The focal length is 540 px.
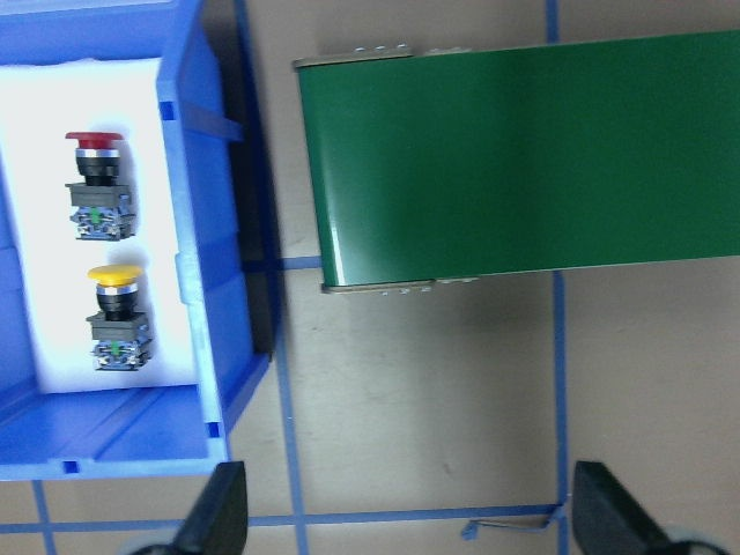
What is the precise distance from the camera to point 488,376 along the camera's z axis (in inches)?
18.30

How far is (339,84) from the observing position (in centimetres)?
35.7

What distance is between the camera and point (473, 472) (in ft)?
1.578

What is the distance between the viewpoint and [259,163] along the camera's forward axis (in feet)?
1.426

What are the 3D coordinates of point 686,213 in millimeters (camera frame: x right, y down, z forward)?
(215, -46, 368)

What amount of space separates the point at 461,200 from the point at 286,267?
6.40 inches

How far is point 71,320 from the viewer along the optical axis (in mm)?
430

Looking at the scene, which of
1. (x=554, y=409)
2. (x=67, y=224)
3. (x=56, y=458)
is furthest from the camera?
(x=554, y=409)

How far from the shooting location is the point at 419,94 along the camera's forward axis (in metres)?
0.358

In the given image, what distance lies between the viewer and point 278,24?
1.363 feet

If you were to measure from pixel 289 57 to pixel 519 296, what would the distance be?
0.269m

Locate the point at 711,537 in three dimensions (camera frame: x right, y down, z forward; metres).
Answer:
(0.309, 0.235, 0.487)

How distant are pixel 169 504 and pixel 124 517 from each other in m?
0.046

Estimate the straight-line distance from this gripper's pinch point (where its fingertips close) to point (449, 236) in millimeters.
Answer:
235

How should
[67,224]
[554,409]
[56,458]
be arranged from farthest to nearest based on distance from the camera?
[554,409] → [67,224] → [56,458]

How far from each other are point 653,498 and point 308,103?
17.71 inches

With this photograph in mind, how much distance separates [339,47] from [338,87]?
8.0 centimetres

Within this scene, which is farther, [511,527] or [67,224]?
[511,527]

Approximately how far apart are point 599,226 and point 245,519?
1.026ft

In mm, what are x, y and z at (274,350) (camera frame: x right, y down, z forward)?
(-85, 62, 464)

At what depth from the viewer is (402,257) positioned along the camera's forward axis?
0.377 metres

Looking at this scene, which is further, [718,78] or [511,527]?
[511,527]

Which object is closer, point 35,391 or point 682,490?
point 35,391

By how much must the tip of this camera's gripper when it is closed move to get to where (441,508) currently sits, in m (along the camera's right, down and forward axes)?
(0.050, 0.151, 0.328)

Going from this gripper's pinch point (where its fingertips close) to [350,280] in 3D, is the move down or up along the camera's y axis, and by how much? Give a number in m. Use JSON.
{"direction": "up", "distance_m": 0.057}

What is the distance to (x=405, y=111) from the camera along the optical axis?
0.360 metres

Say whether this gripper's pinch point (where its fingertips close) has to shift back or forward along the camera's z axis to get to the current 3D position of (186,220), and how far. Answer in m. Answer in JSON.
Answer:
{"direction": "forward", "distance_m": 0.146}
